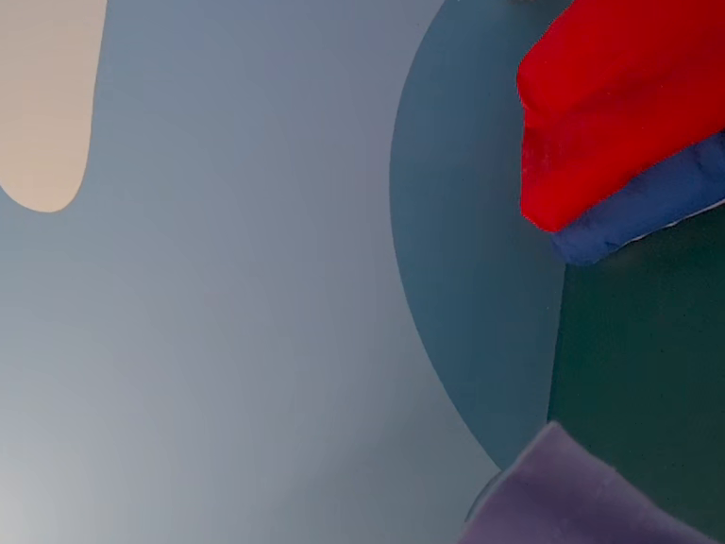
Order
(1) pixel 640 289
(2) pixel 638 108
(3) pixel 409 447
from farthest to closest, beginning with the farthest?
(3) pixel 409 447
(1) pixel 640 289
(2) pixel 638 108

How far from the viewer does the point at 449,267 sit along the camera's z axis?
2.274ft

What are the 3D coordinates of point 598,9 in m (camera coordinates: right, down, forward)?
(0.193, -0.197, 0.528)

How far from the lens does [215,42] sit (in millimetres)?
649

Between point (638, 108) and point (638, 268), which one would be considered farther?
point (638, 268)

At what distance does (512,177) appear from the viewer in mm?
710

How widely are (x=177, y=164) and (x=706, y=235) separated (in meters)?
0.478

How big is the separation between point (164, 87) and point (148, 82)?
0.015 meters

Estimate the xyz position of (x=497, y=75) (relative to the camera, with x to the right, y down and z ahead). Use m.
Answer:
(0.149, -0.198, 0.709)

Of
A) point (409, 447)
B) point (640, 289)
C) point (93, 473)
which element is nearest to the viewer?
point (640, 289)

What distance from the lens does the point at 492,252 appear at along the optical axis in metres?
0.703

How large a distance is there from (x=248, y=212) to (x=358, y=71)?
17.7 centimetres

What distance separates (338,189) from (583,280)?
0.880 ft

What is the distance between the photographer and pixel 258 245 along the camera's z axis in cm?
65.3

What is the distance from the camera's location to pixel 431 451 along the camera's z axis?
685 mm

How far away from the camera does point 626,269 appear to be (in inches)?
23.06

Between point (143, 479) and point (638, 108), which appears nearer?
point (638, 108)

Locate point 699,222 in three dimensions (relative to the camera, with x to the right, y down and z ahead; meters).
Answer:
(0.271, -0.036, 0.503)

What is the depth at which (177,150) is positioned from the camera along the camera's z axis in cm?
64.0

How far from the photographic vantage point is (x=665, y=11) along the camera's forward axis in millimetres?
467

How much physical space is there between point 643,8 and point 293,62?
1.087ft

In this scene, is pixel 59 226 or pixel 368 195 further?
pixel 368 195

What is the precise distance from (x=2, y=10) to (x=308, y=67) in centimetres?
27.8
